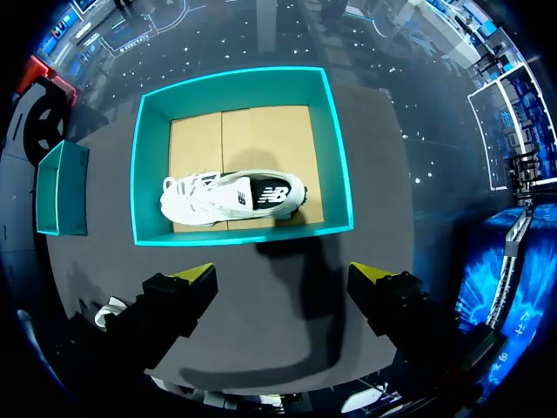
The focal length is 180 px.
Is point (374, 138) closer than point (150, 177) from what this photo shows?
No

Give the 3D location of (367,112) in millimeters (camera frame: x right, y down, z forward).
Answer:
(236, -246, 433)

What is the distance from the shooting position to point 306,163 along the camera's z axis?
406mm

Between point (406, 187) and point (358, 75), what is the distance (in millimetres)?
369

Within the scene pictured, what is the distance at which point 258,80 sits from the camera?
0.302 meters

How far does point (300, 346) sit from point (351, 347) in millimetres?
162

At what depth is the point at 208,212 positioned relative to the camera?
307 millimetres

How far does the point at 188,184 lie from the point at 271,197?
161mm

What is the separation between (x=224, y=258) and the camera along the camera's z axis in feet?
1.267

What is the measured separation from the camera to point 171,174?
0.383m

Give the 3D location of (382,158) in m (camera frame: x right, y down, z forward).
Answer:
(0.263, -0.114, 0.428)

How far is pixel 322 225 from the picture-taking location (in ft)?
1.055

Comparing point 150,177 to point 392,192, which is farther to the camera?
point 392,192

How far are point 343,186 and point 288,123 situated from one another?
221 mm

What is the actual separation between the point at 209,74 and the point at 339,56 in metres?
0.412

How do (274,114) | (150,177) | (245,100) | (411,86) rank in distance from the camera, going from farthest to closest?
(411,86) > (274,114) > (245,100) > (150,177)

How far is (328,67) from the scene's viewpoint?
435mm

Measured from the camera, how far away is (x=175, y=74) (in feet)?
1.313

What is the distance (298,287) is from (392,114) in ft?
1.795

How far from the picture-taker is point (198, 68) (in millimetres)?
406

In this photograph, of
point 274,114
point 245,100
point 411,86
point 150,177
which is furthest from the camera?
point 411,86

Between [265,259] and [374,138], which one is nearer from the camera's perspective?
[265,259]

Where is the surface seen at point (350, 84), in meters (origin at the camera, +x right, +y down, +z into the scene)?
(0.198, -0.342, 0.436)
